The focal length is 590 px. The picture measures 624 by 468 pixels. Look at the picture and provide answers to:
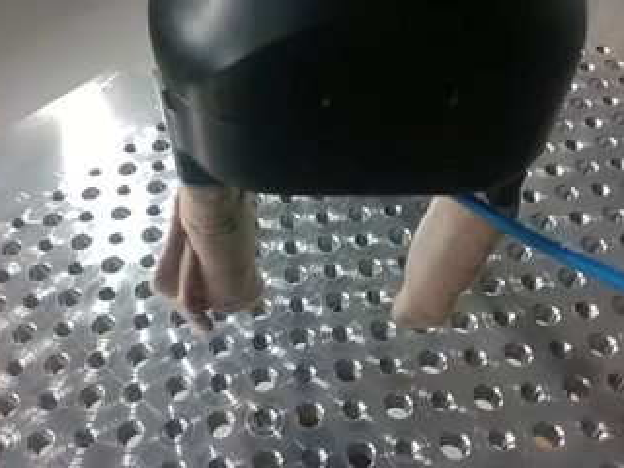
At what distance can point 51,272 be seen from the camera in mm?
231

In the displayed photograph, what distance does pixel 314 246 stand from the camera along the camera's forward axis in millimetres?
233

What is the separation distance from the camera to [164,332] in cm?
21.0

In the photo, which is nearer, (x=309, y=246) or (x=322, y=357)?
(x=322, y=357)

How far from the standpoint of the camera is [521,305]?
21.1 cm

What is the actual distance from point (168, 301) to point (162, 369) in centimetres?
2.9

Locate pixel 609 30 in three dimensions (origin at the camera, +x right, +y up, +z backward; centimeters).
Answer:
(16.0, 10.9, -32.6)

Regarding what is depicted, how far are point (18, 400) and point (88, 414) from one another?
0.085 ft

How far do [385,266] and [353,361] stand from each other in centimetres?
4.3

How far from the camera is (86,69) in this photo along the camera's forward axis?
1.075 ft

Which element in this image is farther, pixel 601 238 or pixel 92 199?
pixel 92 199

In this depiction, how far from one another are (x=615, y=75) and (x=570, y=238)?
0.117 meters

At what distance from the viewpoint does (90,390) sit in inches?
7.72

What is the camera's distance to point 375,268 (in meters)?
0.226

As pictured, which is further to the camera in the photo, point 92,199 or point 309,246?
point 92,199

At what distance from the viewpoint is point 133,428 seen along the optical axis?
187 millimetres

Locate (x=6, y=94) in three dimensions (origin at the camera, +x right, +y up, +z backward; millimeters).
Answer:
(-162, 74, -315)

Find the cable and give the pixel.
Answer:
(584, 268)
